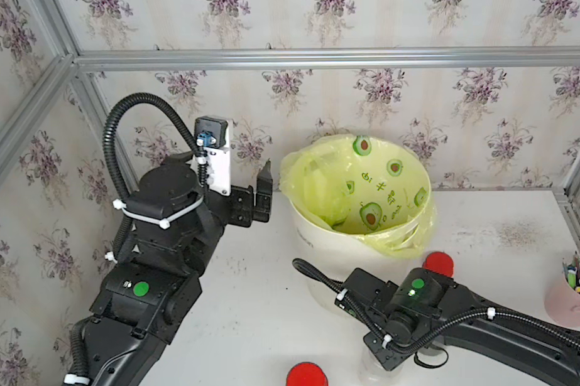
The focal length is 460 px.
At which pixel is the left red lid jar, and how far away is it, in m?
(307, 384), 0.772 m
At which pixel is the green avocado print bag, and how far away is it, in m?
(378, 192), 0.957 m
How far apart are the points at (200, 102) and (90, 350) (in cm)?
77.4
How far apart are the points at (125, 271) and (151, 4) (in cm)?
67.9
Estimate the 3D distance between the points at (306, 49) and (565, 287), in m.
0.722
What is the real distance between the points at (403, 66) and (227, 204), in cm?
64.4
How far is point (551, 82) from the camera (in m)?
1.051
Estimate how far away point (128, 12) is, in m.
0.907
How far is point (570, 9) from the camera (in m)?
0.927
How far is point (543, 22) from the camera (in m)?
0.955
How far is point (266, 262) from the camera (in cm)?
108.6
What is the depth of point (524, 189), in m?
1.275
